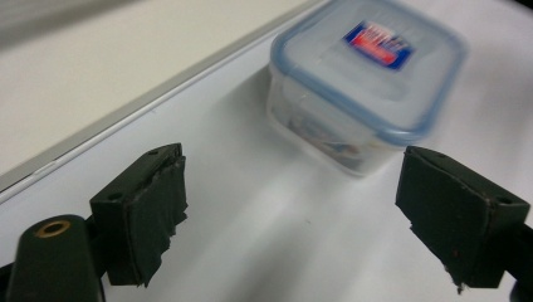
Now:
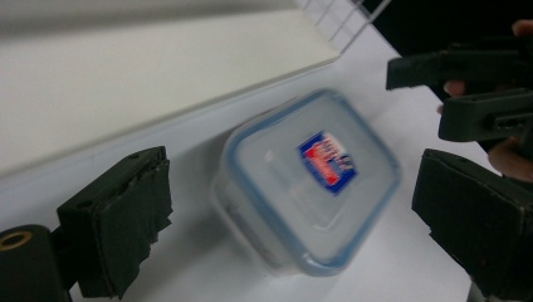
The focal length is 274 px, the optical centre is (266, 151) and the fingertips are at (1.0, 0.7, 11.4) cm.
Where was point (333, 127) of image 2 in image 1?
[373, 17]
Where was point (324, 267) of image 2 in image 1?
[410, 132]
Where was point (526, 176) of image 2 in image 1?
out of view
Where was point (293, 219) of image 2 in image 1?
[361, 97]
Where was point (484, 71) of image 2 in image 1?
out of view
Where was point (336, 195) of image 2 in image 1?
[398, 71]
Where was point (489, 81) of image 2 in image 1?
out of view
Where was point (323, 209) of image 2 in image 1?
[389, 85]
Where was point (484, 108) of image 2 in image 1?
out of view
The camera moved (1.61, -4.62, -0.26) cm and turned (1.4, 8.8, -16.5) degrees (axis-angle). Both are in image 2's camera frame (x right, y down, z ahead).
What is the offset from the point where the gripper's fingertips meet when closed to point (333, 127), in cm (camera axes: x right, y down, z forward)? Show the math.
Match in image 1: (373, 17)
Lens distortion: small
With the camera's turn undone = (373, 17) rotated by (-1.4, -8.8, 16.5) degrees = (357, 60)
Parallax in y = 60 - 127 = -67 px
Pixels from centre = 60 - 151 = -91 px
Depth = (focal length * move down - pixels from centre * move ahead) / parallax = (274 * (-4.62) - (-91) * (-0.26)) / (-67) = (-1265.88 - 23.66) / (-67) = -1289.54 / (-67) = 19.2 cm
Right of the camera = (x - centre x) * depth / focal length = (333 - 266) * 19.2 / 274 = 4.7 cm
Down from the camera = (y - centre y) * depth / focal length = (127 - 151) * 19.2 / 274 = -1.7 cm
Offset = (right, down, depth) - fingertips = (4.7, -1.7, 19.2) - (1.0, 0.7, 11.4) = (3.7, -2.4, 7.8) cm
Would the fingertips close on that exact spot? no
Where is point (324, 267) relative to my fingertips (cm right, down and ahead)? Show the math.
Match in image 1: (410, 132)
Lens distortion: small
With the camera's turn undone = (410, 132) rotated by (-1.4, -8.8, 16.5) degrees = (359, 173)
Parallax in y = 173 - 267 = -94 px
Pixels from centre = 173 - 151 = 22 px
Depth = (focal length * move down - pixels from centre * move ahead) / parallax = (274 * (-4.62) - 22 * (-0.26)) / (-94) = (-1265.88 - (-5.72)) / (-94) = -1260.16 / (-94) = 13.4 cm
Right of the camera = (x - centre x) * depth / focal length = (324 - 266) * 13.4 / 274 = 2.8 cm
Down from the camera = (y - centre y) * depth / focal length = (267 - 151) * 13.4 / 274 = 5.7 cm
Offset = (right, down, depth) - fingertips = (2.8, 5.7, 13.4) - (1.0, 0.7, 11.4) = (1.8, 5.0, 2.0) cm
Would the fingertips close on that exact spot? no
